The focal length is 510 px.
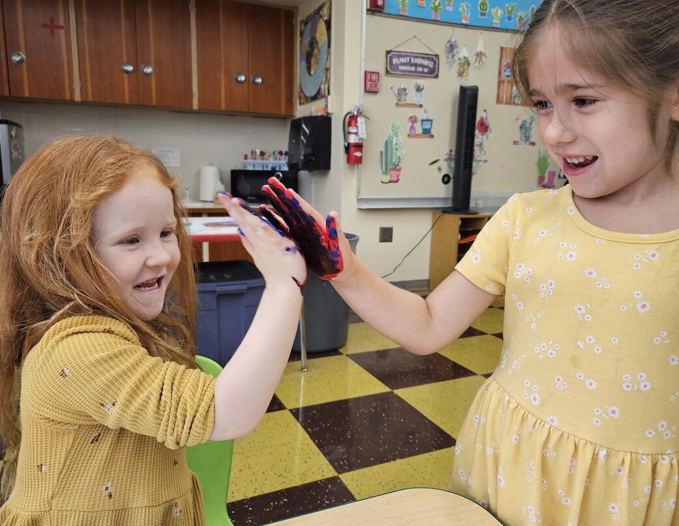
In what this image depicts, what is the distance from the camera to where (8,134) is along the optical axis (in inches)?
125

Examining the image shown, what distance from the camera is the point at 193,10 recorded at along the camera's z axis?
3.83 meters

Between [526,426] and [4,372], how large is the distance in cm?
76

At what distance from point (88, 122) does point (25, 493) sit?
4000 millimetres

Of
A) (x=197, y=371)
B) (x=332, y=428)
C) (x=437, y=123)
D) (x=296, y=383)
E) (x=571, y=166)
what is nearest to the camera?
(x=197, y=371)

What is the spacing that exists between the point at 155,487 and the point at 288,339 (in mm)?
304

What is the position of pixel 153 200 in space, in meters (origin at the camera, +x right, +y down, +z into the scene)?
(-0.25, -0.08, 0.67)

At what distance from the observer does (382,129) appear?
11.8 ft

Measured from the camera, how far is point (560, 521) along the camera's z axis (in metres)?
0.71

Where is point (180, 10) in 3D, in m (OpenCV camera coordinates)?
(-1.19, -1.90, 3.79)

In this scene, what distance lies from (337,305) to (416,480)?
1199mm

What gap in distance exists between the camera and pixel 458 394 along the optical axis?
2.30 meters

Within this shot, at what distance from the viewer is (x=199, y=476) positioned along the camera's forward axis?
0.89 meters

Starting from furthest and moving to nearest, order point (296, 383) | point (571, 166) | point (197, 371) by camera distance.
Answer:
point (296, 383)
point (571, 166)
point (197, 371)

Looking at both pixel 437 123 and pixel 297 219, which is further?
pixel 437 123

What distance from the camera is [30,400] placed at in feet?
2.00

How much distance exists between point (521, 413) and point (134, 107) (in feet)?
13.6

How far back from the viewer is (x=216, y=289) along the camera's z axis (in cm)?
230

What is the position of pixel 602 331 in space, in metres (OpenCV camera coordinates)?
(0.36, 0.09, 0.69)

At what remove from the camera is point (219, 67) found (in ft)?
13.1

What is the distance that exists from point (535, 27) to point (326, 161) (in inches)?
119

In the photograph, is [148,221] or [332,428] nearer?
[148,221]

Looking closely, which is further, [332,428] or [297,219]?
[332,428]
